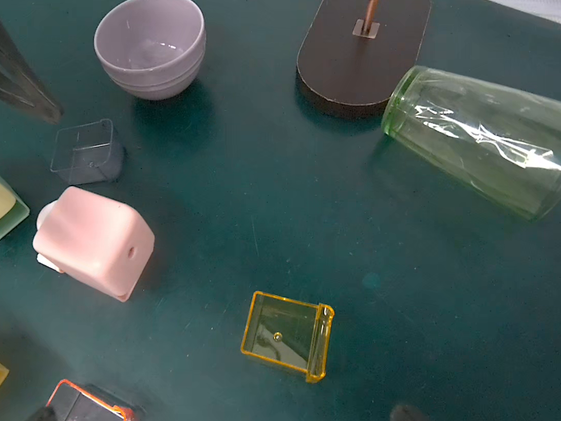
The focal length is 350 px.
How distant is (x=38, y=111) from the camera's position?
180 mm

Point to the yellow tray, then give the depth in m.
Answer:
[288, 336], 0.276 m

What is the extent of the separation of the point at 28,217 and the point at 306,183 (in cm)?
28.1

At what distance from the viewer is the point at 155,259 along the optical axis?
11.76 inches

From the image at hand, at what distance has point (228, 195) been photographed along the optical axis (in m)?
0.337

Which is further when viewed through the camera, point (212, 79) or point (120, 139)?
point (212, 79)

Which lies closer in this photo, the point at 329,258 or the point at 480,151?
the point at 329,258

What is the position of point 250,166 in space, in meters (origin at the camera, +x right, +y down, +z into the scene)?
(-0.033, -0.041, 0.355)

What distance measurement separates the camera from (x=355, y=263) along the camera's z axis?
313mm

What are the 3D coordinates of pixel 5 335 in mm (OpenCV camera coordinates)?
(-234, 100, 254)

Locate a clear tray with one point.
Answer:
(89, 151)

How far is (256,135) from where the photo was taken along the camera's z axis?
376 millimetres

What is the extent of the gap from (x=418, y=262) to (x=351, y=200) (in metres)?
0.076

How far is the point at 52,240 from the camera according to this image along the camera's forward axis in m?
0.223

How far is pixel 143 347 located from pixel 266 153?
0.211m

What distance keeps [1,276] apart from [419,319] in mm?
365

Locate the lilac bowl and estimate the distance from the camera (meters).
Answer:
(149, 44), 0.390 meters

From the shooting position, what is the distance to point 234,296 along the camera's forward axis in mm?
289

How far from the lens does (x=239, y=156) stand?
0.361m

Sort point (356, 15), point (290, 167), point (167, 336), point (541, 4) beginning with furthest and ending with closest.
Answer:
point (541, 4)
point (356, 15)
point (290, 167)
point (167, 336)
